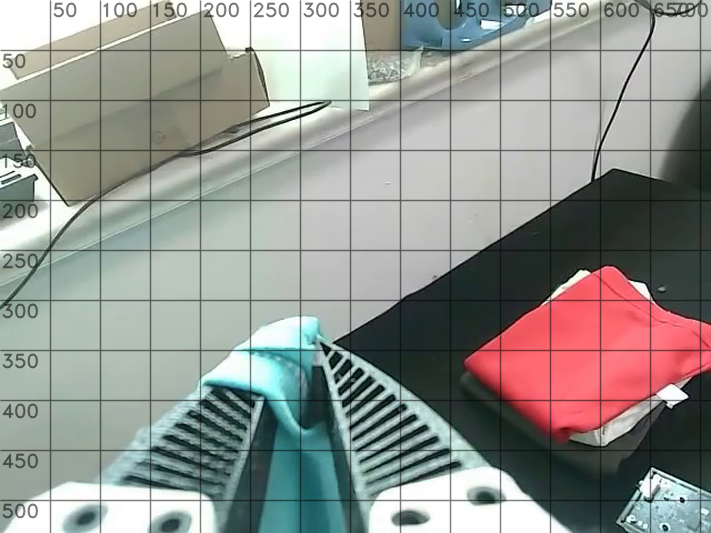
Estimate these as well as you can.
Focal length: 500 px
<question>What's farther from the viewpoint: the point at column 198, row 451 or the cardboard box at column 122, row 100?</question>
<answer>the cardboard box at column 122, row 100</answer>
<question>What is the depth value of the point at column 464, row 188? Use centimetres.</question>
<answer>roughly 65.0 cm</answer>
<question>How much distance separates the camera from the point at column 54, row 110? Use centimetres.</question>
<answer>roughly 34.8 cm</answer>
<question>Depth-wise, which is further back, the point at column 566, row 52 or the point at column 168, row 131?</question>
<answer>the point at column 566, row 52</answer>
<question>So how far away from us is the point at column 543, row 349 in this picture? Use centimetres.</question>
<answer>roughly 44.3 cm</answer>
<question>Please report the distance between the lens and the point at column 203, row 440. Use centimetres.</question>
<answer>roughly 8.9 cm</answer>
